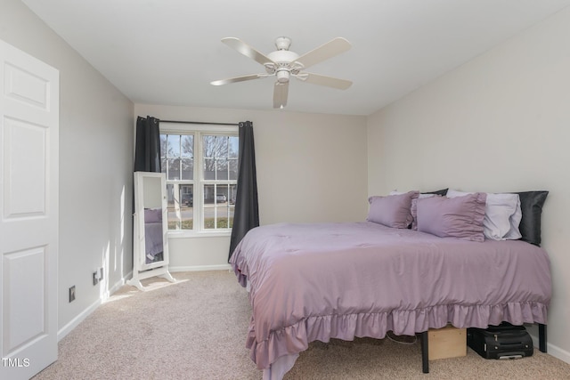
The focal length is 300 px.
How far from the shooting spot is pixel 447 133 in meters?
3.21

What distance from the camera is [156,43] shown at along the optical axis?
2.60 metres

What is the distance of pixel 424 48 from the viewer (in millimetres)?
2686

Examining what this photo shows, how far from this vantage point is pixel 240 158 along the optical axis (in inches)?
176

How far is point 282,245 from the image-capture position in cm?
212

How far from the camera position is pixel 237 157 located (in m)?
4.72

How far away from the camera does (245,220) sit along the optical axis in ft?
14.5

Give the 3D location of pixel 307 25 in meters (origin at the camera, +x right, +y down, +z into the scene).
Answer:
(0.18, -1.28, 2.29)

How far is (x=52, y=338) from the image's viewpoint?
2.09 metres

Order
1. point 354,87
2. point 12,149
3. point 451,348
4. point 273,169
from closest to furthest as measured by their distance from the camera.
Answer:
point 12,149
point 451,348
point 354,87
point 273,169

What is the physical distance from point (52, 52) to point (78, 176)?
106 cm

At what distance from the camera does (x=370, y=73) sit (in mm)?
3252

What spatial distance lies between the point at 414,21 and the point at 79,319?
12.6 ft

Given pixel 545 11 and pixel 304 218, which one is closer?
pixel 545 11

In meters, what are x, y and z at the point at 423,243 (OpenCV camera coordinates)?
(0.98, 0.38, 2.09)

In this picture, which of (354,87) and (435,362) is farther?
(354,87)

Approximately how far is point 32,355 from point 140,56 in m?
2.56

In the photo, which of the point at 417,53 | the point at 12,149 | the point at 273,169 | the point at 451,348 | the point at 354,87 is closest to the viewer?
the point at 12,149

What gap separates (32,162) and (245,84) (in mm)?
2254

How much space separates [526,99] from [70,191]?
3950 mm

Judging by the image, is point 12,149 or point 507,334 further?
point 507,334

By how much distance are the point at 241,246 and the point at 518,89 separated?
283 centimetres

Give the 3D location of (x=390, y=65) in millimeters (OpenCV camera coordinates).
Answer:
(1084, -1281, 3043)
